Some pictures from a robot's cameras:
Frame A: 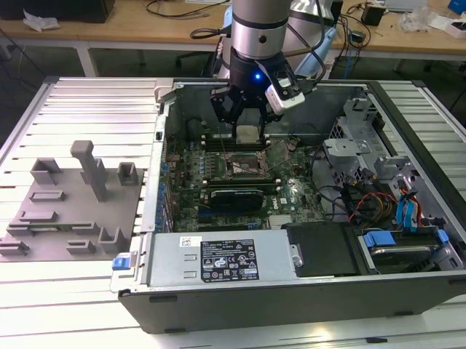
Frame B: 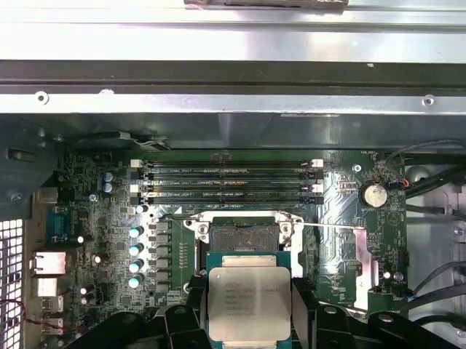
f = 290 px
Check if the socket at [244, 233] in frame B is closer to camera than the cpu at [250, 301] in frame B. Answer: no
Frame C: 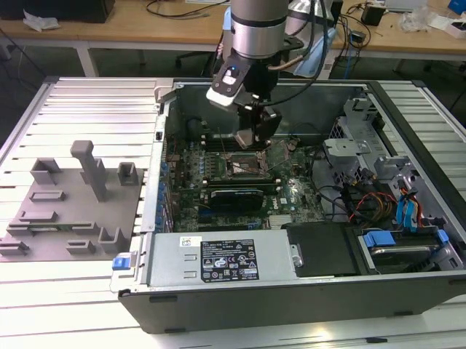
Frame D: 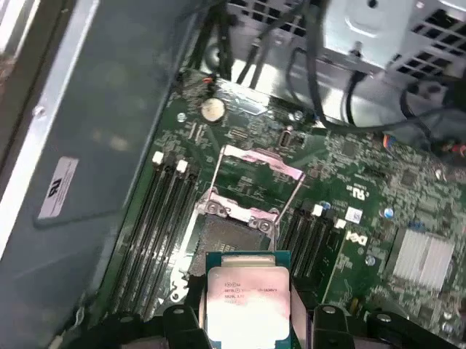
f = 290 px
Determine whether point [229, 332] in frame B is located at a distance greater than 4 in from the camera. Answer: yes
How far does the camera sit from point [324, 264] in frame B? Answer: roughly 9.9 in
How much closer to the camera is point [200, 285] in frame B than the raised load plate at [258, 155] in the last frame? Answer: 4.5 in
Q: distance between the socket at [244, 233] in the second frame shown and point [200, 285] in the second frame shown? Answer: roughly 4.4 in
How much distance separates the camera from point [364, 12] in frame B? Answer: roughly 10.8 in
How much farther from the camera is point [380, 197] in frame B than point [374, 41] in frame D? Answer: 3.0 in
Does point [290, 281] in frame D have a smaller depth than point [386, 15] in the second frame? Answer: yes
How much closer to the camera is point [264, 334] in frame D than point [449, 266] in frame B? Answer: 4.6 in
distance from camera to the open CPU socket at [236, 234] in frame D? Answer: roughly 9.6 in
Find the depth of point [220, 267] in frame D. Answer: roughly 5.8 in
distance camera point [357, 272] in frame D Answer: roughly 9.8 in
